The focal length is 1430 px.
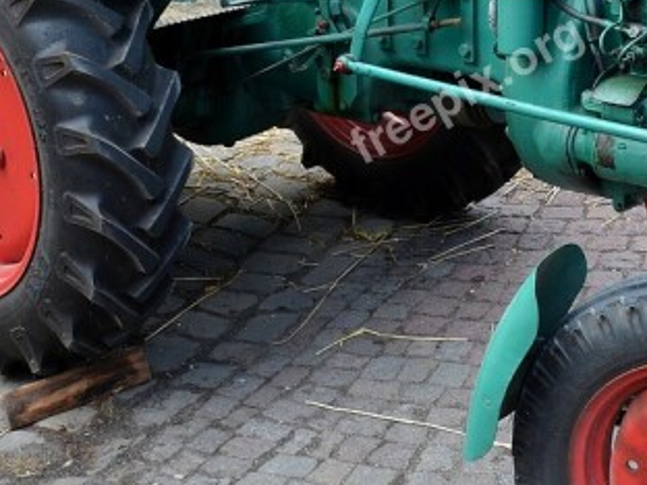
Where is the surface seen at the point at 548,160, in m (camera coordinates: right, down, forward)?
(0.52, -0.19, 3.31)

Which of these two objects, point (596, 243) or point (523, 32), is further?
point (596, 243)

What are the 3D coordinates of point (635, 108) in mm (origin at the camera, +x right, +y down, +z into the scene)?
(677, -290, 3045)

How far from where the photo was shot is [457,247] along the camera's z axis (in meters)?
4.52

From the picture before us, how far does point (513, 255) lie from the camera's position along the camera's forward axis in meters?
4.42

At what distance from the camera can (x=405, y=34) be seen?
3606 millimetres

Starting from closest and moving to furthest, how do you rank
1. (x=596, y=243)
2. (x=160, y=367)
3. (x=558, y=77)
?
(x=558, y=77)
(x=160, y=367)
(x=596, y=243)

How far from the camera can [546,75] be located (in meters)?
3.24

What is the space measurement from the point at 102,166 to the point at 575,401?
1275mm

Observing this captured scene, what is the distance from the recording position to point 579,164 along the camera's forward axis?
3.25 m

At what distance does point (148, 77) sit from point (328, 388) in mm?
913

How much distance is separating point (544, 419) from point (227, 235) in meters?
2.22

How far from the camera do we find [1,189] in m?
3.67

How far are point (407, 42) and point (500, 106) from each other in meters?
0.50

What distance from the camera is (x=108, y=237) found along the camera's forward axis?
3254 mm

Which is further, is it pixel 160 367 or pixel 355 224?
pixel 355 224

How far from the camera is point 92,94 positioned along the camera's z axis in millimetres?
3270

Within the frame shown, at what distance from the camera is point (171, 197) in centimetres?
334

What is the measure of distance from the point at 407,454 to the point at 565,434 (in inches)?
32.7

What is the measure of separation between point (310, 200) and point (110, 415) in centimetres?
154

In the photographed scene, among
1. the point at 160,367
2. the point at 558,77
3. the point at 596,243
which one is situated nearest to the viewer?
the point at 558,77

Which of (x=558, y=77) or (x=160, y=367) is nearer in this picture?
(x=558, y=77)

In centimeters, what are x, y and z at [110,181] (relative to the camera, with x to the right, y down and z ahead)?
(-47, -14, 328)
